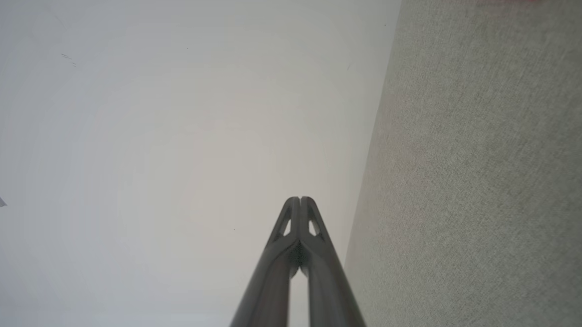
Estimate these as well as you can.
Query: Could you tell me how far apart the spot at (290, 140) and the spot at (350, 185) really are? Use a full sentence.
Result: The Euclidean distance from the spot at (290, 140) to the spot at (350, 185) measures 20.4 cm.
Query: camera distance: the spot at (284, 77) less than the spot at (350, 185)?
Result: Yes
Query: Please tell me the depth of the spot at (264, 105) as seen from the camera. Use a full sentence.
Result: The spot at (264, 105) lies at roughly 57.8 cm from the camera.
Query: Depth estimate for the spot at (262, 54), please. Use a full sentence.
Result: The depth at the spot at (262, 54) is 54.3 cm.
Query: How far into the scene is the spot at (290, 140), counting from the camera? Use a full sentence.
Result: The picture puts the spot at (290, 140) at a depth of 60.7 cm.
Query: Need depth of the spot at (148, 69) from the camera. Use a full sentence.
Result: Along the camera's viewing axis, the spot at (148, 69) is 52.7 cm out.
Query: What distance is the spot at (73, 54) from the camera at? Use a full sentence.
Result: Relative to the camera, the spot at (73, 54) sits at a depth of 49.7 cm.
